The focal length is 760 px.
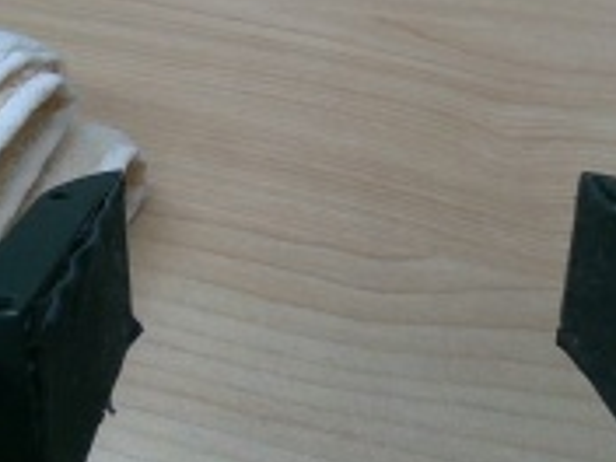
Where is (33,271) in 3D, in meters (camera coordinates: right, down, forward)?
(-0.027, 0.004, 0.074)

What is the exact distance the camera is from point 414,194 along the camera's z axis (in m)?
0.20

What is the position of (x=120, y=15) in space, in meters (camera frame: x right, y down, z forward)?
(-0.067, -0.077, 0.264)

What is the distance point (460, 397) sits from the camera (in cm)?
16.8

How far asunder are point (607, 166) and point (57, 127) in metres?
0.14

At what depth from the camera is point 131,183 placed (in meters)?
0.20

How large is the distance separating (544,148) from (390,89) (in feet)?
0.16

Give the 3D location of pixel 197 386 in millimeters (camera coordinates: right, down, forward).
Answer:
(-25, 35, 173)

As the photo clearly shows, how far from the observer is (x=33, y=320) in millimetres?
69

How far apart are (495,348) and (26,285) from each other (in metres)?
0.13

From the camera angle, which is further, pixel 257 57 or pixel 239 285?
pixel 257 57

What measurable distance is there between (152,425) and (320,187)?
0.253 ft

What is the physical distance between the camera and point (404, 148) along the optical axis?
0.21 metres

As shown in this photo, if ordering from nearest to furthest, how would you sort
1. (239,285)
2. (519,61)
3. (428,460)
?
(428,460) < (239,285) < (519,61)

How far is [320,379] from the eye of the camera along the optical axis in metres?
0.17

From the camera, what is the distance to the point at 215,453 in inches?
6.40

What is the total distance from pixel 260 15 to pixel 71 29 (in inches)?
2.64

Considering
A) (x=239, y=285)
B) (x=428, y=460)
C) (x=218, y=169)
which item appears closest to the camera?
(x=428, y=460)

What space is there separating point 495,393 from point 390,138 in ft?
0.27

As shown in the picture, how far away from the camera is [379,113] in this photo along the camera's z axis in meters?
0.22

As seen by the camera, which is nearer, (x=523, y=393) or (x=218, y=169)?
(x=523, y=393)

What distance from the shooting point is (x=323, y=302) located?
0.605 feet
